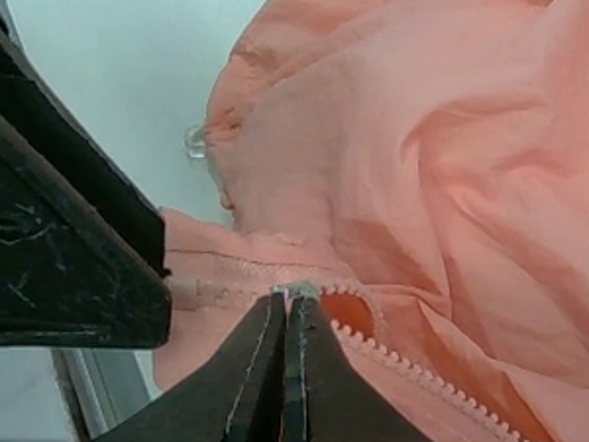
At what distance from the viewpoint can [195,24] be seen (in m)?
0.41

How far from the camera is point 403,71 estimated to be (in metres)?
0.27

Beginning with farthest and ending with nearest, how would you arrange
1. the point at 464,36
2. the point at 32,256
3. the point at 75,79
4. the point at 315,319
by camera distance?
the point at 75,79, the point at 464,36, the point at 32,256, the point at 315,319

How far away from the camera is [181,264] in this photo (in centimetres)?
20.7

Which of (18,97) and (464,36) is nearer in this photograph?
(18,97)

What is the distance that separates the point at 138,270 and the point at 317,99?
152mm

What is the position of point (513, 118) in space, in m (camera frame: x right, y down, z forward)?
(0.069, -0.032, 0.241)

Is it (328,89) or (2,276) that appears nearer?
(2,276)

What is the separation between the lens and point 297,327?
0.12m

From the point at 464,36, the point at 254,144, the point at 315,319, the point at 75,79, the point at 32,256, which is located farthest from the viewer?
the point at 75,79

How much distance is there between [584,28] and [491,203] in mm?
70

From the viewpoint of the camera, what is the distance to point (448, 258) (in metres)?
0.25

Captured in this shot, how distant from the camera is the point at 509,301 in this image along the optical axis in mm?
243

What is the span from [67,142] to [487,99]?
12.9 centimetres

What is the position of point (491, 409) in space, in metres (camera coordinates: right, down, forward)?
(0.061, 0.058, 0.233)

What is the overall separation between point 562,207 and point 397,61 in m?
0.08

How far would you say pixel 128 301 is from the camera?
0.524ft

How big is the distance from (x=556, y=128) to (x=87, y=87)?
0.28 metres

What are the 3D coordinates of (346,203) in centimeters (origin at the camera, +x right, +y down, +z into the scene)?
(1.8, -0.6, 26.5)

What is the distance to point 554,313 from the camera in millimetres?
238

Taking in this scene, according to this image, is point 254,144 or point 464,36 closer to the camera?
point 464,36

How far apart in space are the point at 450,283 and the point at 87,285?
12.9 centimetres

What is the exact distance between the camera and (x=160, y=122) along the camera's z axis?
39.5cm
